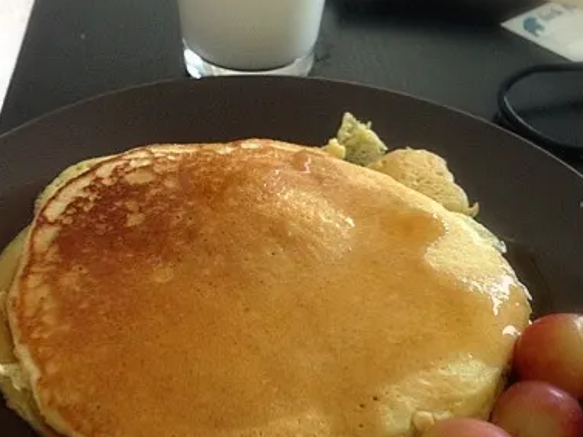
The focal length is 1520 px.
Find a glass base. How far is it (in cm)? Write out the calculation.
Position in the image: (215, 70)
Edges: (184, 64), (311, 68)
Apparent size = √((311 − 184)² + (68 − 64)²) = 127 px
True size ≈ 5.5 cm
Distance from the camera = focal length × true size ÷ apparent size = 1520 × 5.5 ÷ 127 = 65.8 cm
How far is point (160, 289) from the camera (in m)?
0.507
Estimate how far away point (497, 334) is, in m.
0.503
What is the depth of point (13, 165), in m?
0.562
